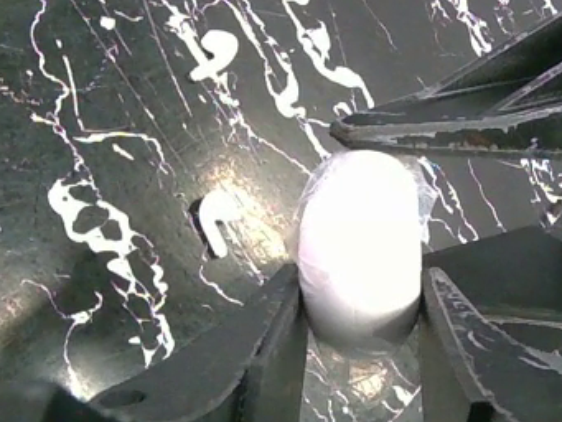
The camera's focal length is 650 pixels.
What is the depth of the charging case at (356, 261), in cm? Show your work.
Real size ≈ 4.3 cm
Opposite edges: (345, 350), (370, 151)
Size in the image = √((370 − 345)² + (350 − 151)²) = 201 px
Distance = focal length × real size ÷ size in the image = 650 × 4.3 ÷ 201 = 13.9 cm
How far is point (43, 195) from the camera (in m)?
0.28
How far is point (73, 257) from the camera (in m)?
0.28
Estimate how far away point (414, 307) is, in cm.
13.4
